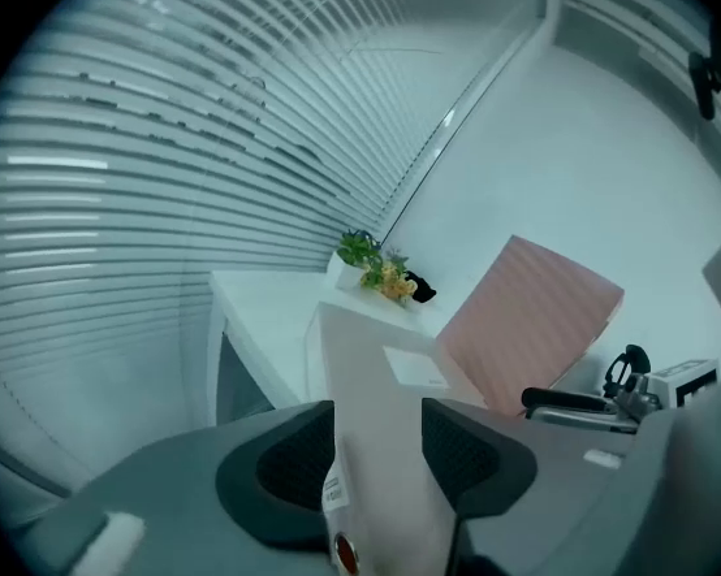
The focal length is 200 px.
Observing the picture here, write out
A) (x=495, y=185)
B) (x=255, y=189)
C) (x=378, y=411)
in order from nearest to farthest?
(x=378, y=411) → (x=255, y=189) → (x=495, y=185)

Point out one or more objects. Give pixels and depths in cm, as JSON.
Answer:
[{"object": "tan box", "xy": [370, 362], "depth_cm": 18.9}]

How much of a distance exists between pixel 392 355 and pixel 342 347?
65mm

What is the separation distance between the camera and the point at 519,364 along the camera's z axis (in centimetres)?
24.1

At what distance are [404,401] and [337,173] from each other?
0.427 meters

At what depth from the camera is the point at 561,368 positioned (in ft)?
0.598

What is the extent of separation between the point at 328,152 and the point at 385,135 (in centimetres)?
17.1

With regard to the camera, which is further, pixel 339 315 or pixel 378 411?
pixel 339 315

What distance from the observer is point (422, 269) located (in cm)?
89.0

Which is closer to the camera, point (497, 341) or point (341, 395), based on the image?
point (341, 395)

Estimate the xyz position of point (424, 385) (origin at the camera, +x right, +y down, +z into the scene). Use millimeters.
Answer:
(71, 109, 196)

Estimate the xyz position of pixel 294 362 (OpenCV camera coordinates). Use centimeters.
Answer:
(-7.7, 8.5, 21.5)

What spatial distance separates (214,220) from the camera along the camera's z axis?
0.850ft

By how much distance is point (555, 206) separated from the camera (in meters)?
0.575

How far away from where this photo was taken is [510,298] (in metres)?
0.298

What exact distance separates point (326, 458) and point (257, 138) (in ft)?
1.197

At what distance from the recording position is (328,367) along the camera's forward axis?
15.7cm

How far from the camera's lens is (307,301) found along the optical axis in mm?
349
